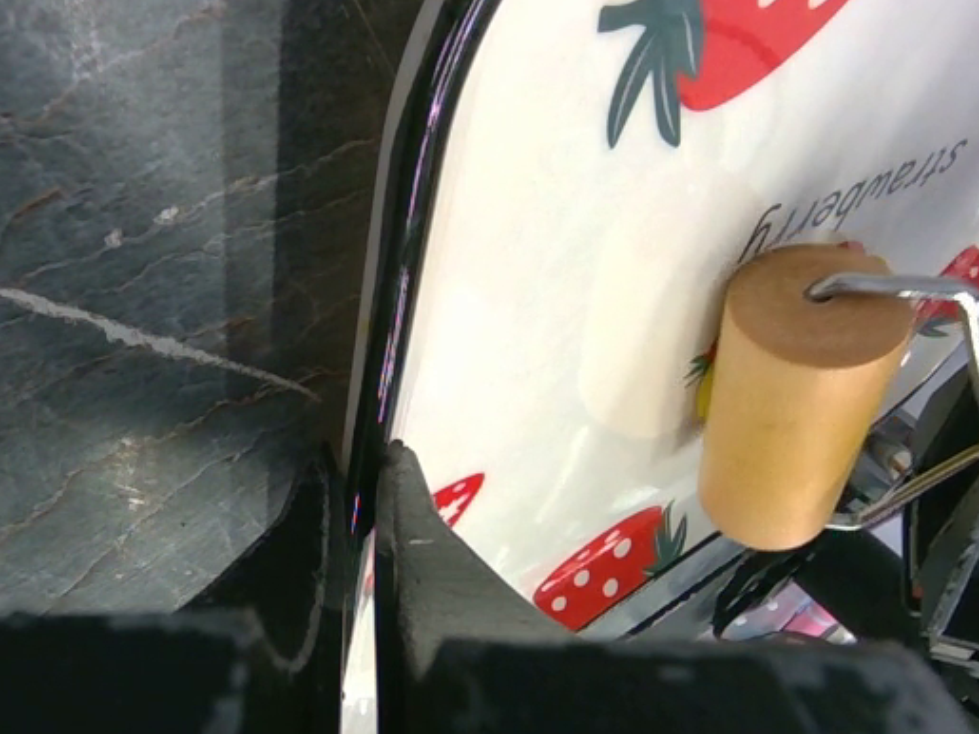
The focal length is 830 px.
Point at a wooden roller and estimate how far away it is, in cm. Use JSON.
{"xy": [806, 360], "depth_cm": 19.0}
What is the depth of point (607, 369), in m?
0.201
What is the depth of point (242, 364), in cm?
12.3
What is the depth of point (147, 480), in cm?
12.7
